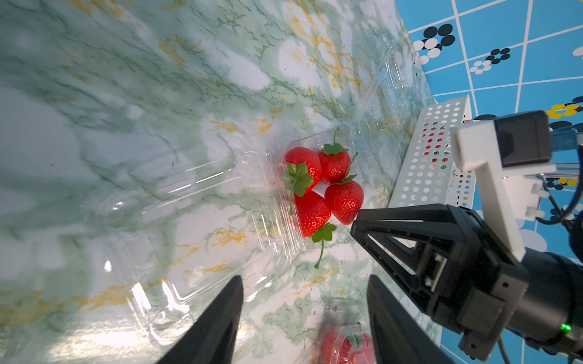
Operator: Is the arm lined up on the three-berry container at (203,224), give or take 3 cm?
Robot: no
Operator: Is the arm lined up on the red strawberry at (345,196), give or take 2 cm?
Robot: no
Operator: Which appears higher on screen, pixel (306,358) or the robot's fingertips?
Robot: the robot's fingertips
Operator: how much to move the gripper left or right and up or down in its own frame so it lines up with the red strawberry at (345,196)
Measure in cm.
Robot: right 4.2 cm, down 2.0 cm
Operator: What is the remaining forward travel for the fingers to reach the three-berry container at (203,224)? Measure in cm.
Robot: approximately 5.6 cm
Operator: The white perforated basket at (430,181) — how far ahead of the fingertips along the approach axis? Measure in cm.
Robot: approximately 22.9 cm
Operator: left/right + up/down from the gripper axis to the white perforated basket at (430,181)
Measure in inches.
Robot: right 8.3 in, down 3.0 in
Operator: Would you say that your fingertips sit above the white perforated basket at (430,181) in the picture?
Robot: no
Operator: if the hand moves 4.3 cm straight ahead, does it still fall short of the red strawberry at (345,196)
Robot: yes
